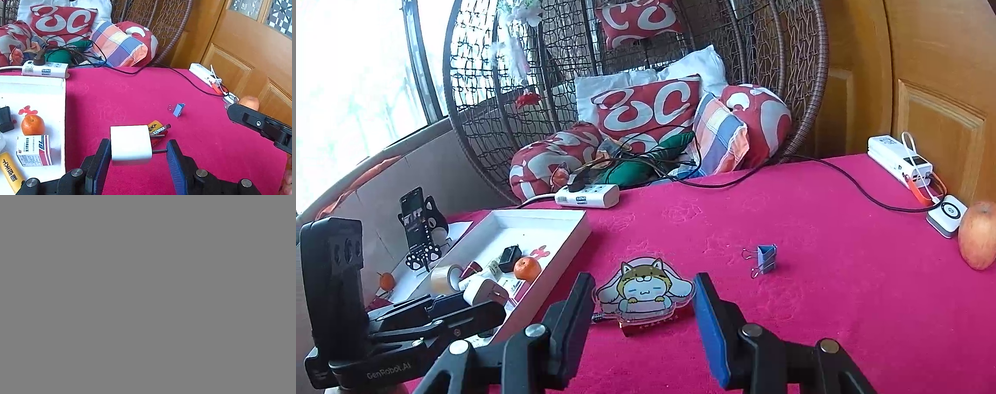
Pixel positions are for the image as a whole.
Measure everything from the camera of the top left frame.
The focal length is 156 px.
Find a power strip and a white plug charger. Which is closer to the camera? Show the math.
Power strip: at (45, 68), depth ≈ 33.2 cm
White plug charger: at (130, 144), depth ≈ 10.8 cm
Compare the depths: 10.8 < 33.2
Closer to the camera: white plug charger
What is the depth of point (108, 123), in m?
0.297
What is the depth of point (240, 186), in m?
0.060
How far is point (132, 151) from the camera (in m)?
0.106
